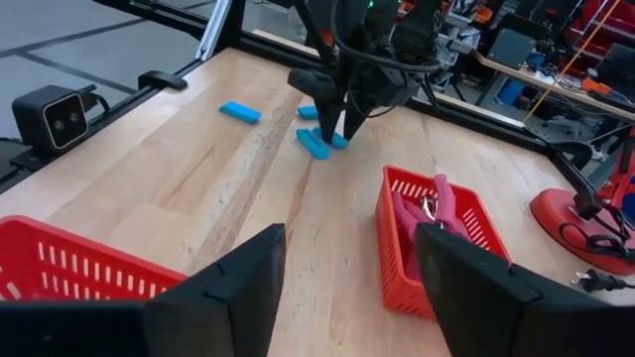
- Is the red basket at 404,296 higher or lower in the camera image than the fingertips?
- lower
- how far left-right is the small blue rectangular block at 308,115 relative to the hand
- 2.7cm to the left
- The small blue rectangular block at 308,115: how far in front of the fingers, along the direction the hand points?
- 40.7cm
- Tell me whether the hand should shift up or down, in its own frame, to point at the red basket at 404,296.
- down
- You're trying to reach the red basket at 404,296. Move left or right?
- right
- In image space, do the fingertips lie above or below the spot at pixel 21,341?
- above
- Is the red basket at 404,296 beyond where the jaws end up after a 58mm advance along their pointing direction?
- yep
